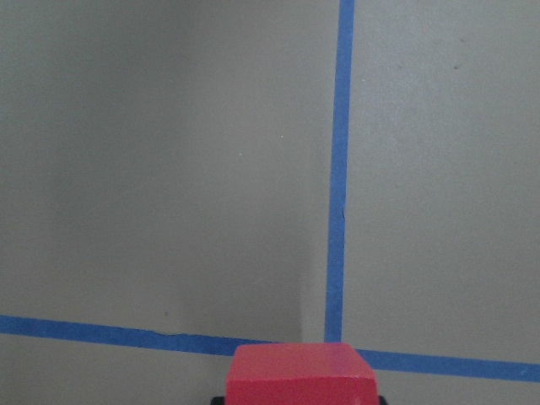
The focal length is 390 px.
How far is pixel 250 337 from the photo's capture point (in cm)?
22.6

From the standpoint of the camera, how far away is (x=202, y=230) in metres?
0.237

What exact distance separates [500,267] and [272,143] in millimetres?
157

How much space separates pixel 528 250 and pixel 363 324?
0.362 ft

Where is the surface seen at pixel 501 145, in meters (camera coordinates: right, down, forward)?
(0.147, -0.037, 0.247)

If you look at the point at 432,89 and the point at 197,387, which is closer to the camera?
the point at 197,387

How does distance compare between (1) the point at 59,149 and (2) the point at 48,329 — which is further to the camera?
(1) the point at 59,149

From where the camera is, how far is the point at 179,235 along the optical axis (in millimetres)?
237

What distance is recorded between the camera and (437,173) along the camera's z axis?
24.4 cm

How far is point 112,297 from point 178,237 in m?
0.051

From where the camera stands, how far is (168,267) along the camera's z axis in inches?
9.18

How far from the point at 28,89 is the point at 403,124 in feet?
0.804

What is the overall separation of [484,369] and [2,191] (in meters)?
0.307

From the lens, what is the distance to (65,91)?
0.838 feet

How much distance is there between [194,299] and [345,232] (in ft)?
0.322

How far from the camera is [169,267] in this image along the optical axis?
233mm

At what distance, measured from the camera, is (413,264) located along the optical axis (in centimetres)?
23.3

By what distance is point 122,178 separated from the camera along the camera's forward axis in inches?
9.60

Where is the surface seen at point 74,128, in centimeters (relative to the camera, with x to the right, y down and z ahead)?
(-12.5, -4.8, 25.0)

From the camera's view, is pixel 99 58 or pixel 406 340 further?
pixel 99 58

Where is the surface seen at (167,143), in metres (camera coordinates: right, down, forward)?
(-0.065, -0.038, 0.248)
